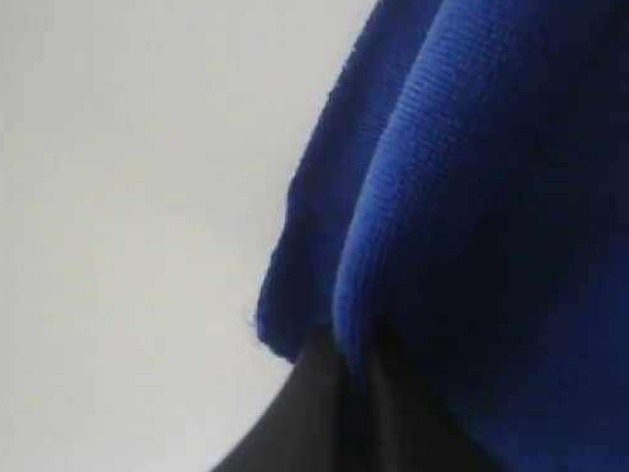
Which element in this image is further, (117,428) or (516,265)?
(117,428)

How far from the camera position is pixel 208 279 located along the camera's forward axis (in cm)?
20.5

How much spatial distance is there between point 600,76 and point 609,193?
0.023m

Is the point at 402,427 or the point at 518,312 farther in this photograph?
the point at 518,312

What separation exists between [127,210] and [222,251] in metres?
0.052

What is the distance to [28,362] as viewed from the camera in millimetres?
262

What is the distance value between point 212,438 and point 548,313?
4.60 inches

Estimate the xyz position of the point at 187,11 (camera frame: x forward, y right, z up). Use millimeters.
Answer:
(225, -46, 81)

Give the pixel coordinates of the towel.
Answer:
(473, 183)

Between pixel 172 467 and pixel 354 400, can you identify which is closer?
pixel 354 400

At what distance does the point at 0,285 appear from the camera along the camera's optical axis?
0.923 feet

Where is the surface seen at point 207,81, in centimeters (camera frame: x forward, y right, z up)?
(21.5, -3.7, 5.3)

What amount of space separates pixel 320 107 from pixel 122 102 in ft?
0.321

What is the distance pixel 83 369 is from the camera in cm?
23.9

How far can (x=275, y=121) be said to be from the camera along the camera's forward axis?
19.3 cm

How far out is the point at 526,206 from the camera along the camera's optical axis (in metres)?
0.126

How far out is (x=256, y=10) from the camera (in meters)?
0.204

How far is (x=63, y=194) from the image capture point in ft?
0.853
